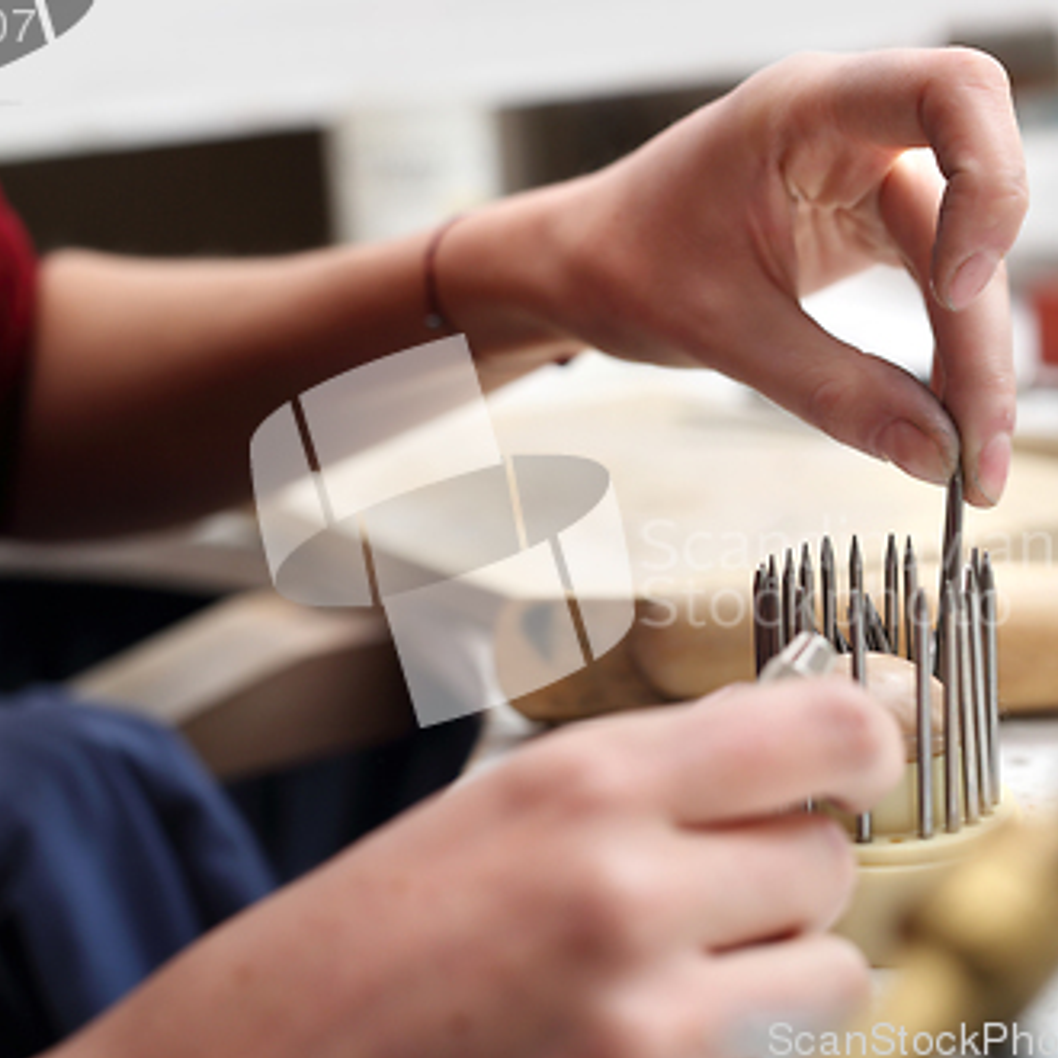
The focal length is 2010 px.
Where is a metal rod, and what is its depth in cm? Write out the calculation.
Pixel: (864, 681)
Edges: (857, 588), (867, 841)
Apparent span = sqrt((867 - 857)**2 + (841 - 588)**2) = 253 px
Actual span ~ 4.5 cm
Depth = focal length * actual span / apparent span = 2010 * 4.5 / 253 = 35.8 cm
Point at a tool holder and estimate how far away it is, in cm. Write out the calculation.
Pixel: (934, 729)
Edges: (886, 963), (889, 537)
Apparent span = sqrt((889 - 886)**2 + (963 - 537)**2) = 426 px
Actual span ~ 7.7 cm
Depth = focal length * actual span / apparent span = 2010 * 7.7 / 426 = 36.3 cm
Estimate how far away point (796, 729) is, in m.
0.29
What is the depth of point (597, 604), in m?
0.43
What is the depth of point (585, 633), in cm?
43.0
